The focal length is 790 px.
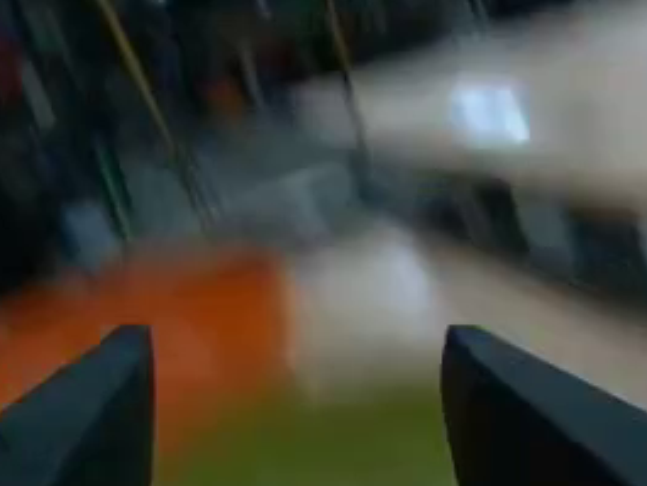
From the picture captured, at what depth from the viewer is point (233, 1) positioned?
3.492 meters

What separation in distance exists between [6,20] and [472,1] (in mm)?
2229

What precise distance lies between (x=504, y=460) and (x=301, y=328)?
0.568m

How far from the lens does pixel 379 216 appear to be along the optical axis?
913 millimetres

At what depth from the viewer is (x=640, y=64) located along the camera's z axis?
1.140 metres

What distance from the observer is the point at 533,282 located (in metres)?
0.634

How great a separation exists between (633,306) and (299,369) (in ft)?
0.751

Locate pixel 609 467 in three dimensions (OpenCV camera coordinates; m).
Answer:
(0.024, 0.019, 0.072)

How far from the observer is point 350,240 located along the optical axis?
85.3 centimetres

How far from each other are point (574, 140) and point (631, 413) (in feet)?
2.675

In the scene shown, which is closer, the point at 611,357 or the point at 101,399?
the point at 101,399

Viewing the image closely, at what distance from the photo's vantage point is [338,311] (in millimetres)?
672

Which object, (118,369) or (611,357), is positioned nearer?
(118,369)

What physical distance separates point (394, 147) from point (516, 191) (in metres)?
0.272

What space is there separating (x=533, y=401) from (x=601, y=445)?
0.42 inches

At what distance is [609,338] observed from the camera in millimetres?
522

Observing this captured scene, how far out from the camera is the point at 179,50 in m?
3.395

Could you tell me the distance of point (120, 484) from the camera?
86mm

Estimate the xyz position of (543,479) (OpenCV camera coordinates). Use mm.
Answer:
(21, 23, 83)

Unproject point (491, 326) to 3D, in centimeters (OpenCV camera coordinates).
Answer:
(11.4, 5.8, 57.6)
